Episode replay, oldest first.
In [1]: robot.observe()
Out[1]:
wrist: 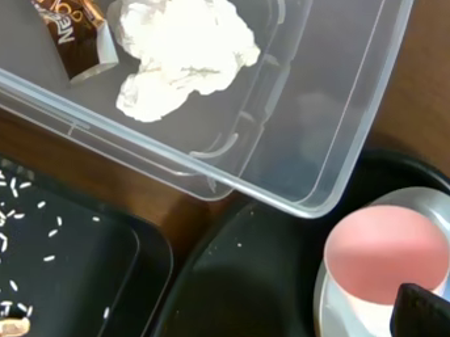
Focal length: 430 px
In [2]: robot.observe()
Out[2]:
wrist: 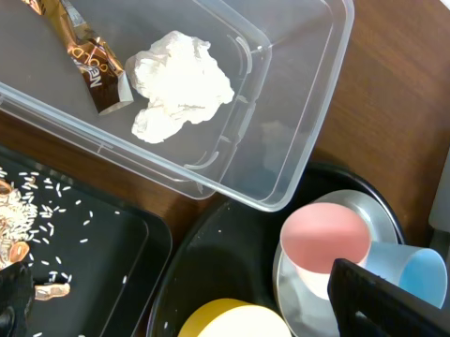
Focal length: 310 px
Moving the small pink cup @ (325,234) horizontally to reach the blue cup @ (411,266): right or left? right
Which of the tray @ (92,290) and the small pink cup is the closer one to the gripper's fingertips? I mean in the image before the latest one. the tray
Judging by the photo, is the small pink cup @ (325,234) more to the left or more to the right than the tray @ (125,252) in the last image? right
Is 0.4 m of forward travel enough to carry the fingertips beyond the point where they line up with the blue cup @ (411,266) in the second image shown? yep
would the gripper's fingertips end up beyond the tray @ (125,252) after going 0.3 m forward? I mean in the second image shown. yep
